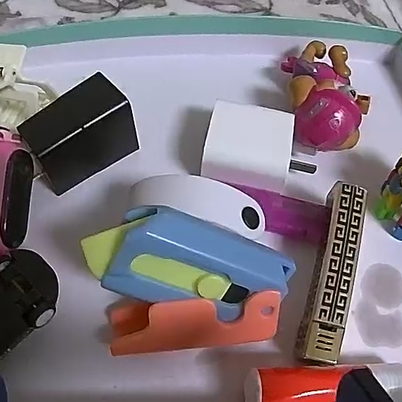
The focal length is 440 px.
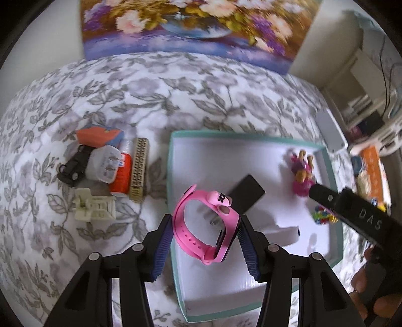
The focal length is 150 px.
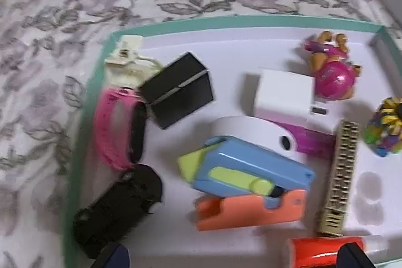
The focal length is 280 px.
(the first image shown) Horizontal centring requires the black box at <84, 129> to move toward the right.
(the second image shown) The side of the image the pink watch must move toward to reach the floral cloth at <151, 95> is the left.
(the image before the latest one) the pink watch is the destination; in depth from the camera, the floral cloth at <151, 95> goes closer
